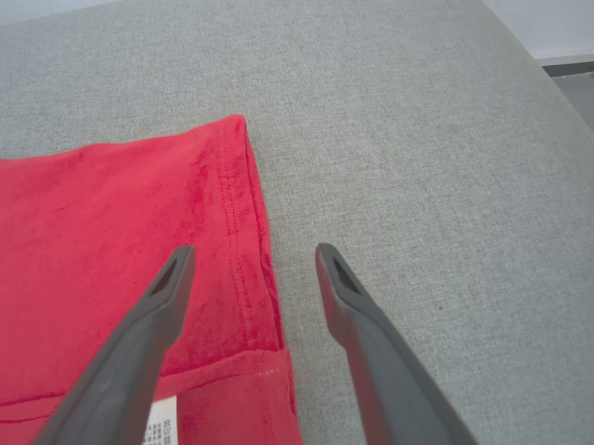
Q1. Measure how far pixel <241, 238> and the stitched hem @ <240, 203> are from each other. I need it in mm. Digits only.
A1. 21

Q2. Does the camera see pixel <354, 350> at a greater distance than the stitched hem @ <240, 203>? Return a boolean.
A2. false

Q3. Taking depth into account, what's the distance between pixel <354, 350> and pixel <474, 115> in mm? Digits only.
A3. 225

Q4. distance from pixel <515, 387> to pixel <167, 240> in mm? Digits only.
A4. 204

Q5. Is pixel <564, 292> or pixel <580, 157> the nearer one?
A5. pixel <564, 292>

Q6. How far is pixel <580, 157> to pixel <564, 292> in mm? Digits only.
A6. 111

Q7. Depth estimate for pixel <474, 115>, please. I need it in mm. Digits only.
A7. 237

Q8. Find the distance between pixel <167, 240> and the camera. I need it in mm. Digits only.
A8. 165

